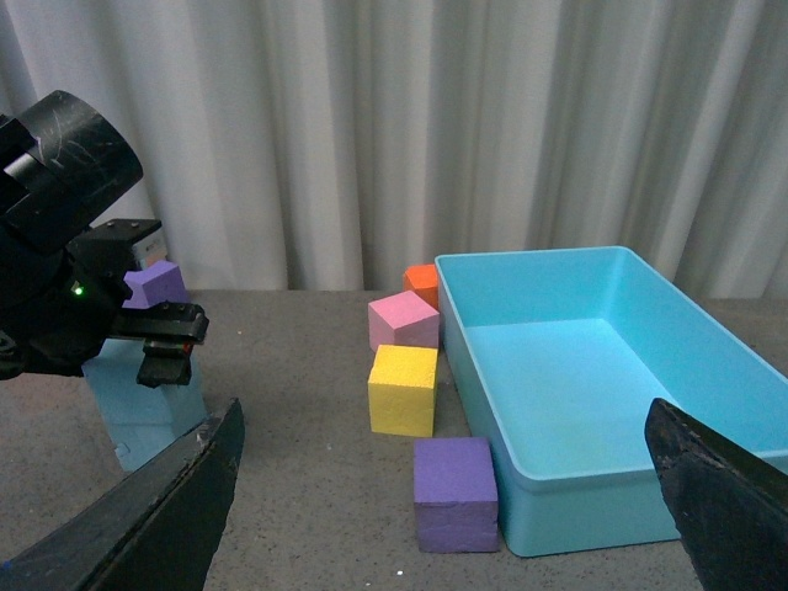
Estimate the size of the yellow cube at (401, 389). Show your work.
Real size ≈ 8.2 cm
Edge pixels: (398, 433), (405, 346)
Apparent size = √((405 - 398)² + (433 - 346)²) = 87 px
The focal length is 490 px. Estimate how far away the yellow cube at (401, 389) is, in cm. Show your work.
Distance from the camera = focal length · real size / apparent size = 490 · 8.2 / 87 = 46.2 cm
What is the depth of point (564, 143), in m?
0.649
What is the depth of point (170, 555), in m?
0.073
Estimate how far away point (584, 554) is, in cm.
36.0
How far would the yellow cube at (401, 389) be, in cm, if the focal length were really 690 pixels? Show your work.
Distance from the camera = focal length · real size / apparent size = 690 · 8.2 / 87 = 65.0 cm
